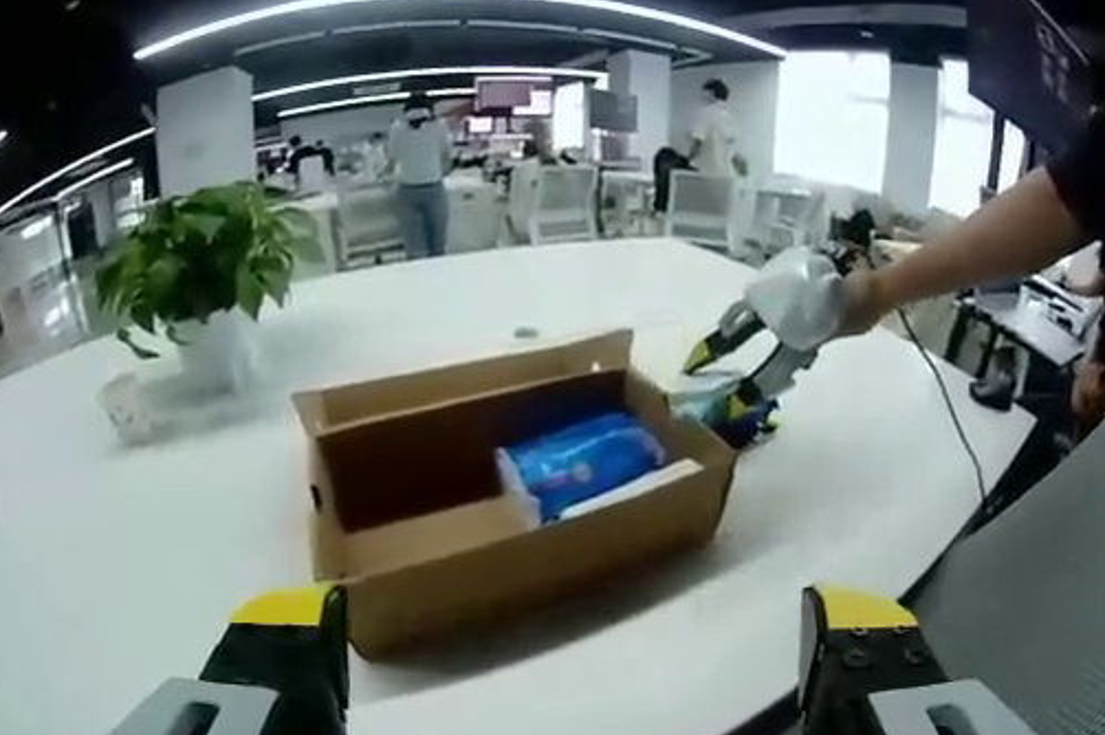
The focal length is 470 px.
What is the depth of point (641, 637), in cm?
29.1
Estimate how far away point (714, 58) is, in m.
5.40
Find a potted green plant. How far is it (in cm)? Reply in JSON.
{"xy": [197, 269], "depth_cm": 44.2}
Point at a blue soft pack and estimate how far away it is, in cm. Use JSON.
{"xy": [582, 450], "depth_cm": 36.9}
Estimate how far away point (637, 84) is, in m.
5.58
